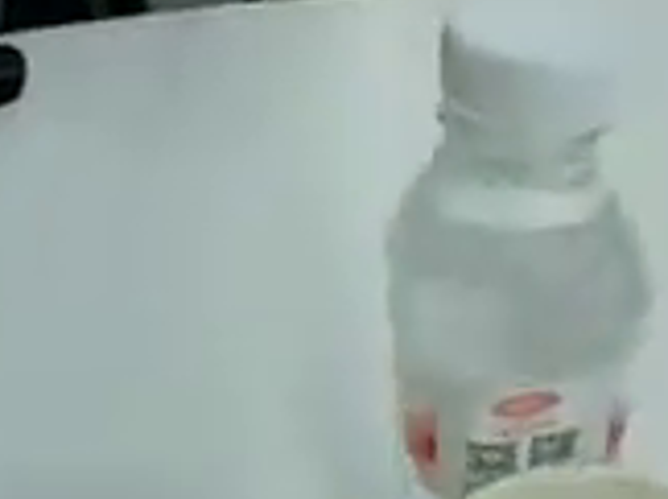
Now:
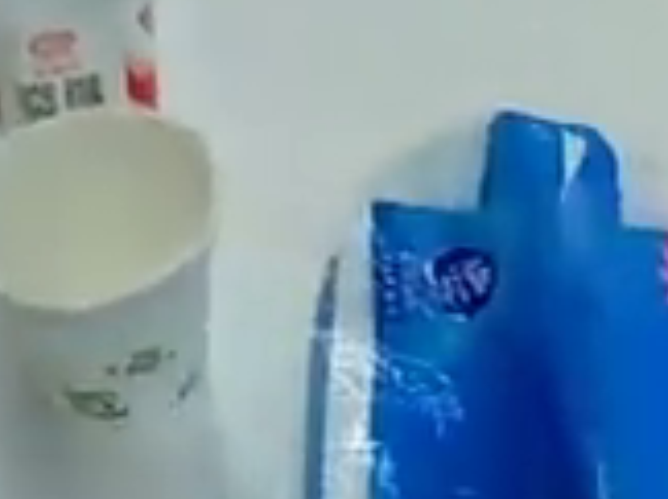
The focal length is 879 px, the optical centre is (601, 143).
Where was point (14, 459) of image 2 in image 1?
out of view
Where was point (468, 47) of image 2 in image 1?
out of view
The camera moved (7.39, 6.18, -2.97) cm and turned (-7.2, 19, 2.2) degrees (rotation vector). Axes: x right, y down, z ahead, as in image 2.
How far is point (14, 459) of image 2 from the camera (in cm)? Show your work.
Match in image 1: out of view, so can't triangulate
Estimated depth ≈ 21.3 cm
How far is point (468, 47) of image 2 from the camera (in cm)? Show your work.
Match in image 1: out of view, so can't triangulate
Estimated depth ≈ 45.8 cm
